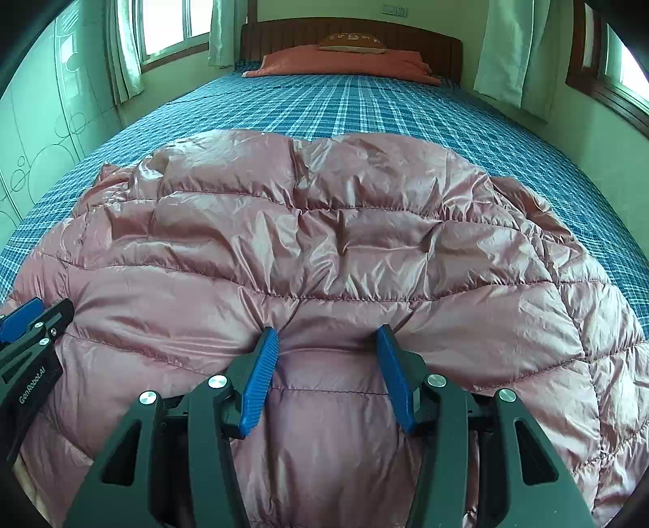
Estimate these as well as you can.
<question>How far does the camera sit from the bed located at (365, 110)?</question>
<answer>Roughly 39.8 cm.</answer>
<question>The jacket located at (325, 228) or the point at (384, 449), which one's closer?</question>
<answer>The point at (384, 449).</answer>
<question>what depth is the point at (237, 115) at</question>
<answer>Roughly 38.6 cm.</answer>
